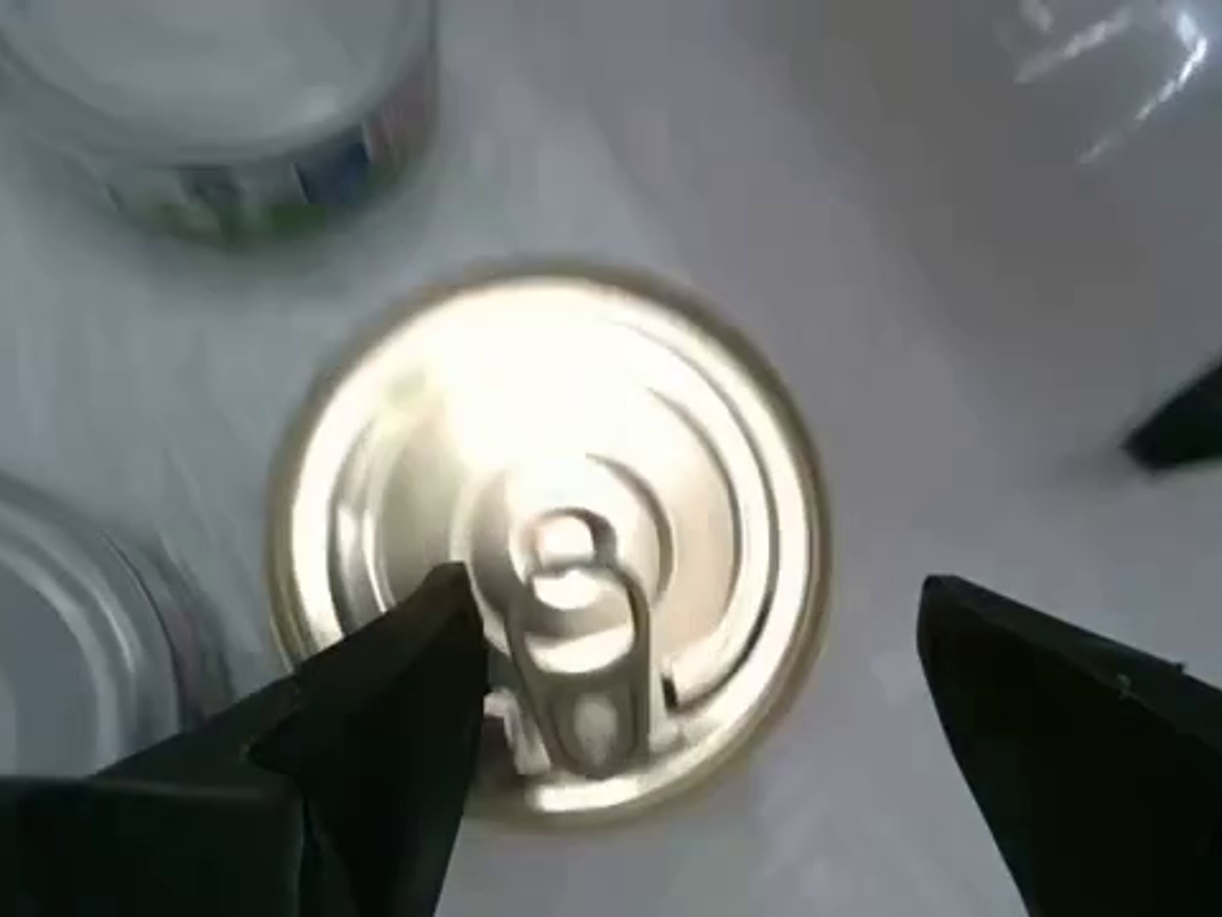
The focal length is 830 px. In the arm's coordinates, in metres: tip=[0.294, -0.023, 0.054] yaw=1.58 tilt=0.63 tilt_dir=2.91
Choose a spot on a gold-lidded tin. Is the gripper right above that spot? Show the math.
Gold-lidded tin: at (551, 541)
Spot straight below the gripper: (689, 612)
Error right in the picture ~ -0.021 m
Error up in the picture ~ 0.010 m
Picture right, in the arm's axes = (cos(yaw), sin(yaw)) = (cos(1.58), sin(1.58)) = (-0.009, 1.000)
Picture up, in the arm's axes = (-sin(yaw), cos(yaw)) = (-1.000, -0.009)
Move = error right * picture right + error up * picture up = -0.021 * (-0.009, 1.000) + 0.010 * (-1.000, -0.009) = (-0.010, -0.021) m
Target = tip + move = (0.294, -0.023) + (-0.010, -0.021) = (0.284, -0.044) m
Distance to move = sqrt((-0.010)**2 + (-0.021)**2) = 0.023 m
Lined up (within 0.02 m)? 0.023 >= 0.02, so no
